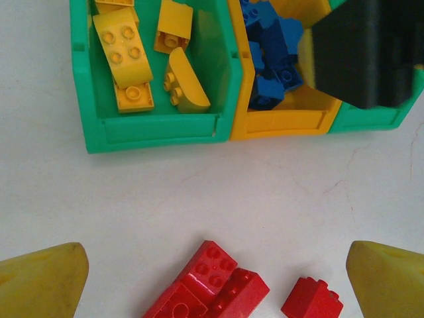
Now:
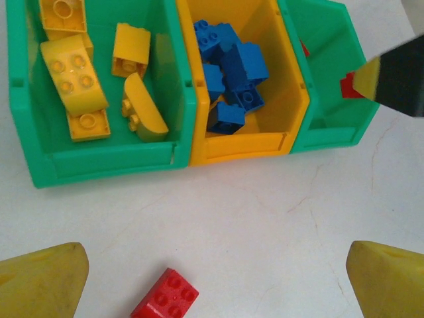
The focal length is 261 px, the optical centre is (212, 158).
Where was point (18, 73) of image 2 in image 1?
[80, 38]
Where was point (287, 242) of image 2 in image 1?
[323, 222]
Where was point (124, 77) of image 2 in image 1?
[165, 53]
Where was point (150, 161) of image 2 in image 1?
[193, 132]
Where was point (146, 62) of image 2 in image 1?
[188, 37]
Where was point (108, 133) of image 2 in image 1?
[152, 105]
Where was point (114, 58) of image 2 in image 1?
[159, 33]
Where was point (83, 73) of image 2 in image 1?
[132, 44]
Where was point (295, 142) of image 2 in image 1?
[335, 122]
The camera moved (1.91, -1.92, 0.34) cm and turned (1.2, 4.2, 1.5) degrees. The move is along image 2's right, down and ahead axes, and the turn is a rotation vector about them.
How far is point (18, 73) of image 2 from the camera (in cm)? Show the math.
Same point in image 1: (80, 38)
Lens distortion: small
Without the rotation = (80, 38) rotated by (-1.2, -4.2, -1.5) degrees = (53, 44)
Parallax in x = 53 - 18 = 35 px
Pixels from centre = 53 - 212 = -159 px
Depth = (focal length * move right - pixels from centre * move ahead) / parallax = (261 * 1.91 - (-159) * 0.34) / 35 = (498.51 - (-54.06)) / 35 = 552.57 / 35 = 15.8 cm
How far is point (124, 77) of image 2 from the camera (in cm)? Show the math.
Same point in image 1: (165, 53)
Lens distortion: small
Without the rotation = (165, 53) rotated by (-1.2, -4.2, -1.5) degrees = (143, 59)
Parallax in x = 143 - 124 = 19 px
Pixels from centre = 143 - 212 = -69 px
Depth = (focal length * move right - pixels from centre * move ahead) / parallax = (261 * 1.91 - (-69) * 0.34) / 19 = (498.51 - (-23.46)) / 19 = 521.97 / 19 = 27.5 cm
